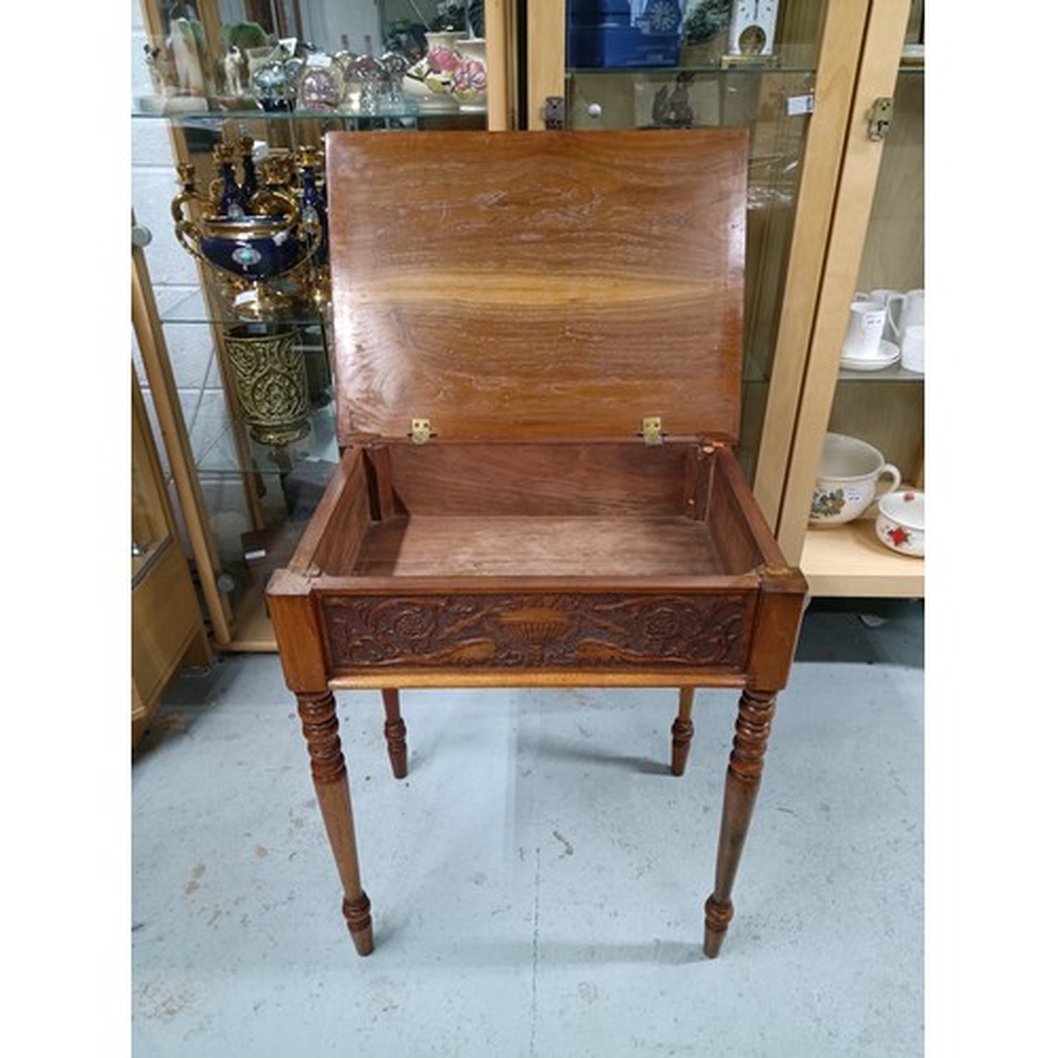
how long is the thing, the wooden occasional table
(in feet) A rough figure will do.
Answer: 4 ft
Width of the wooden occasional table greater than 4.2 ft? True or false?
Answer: false
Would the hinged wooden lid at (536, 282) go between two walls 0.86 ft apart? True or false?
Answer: false
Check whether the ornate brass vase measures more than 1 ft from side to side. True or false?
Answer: false
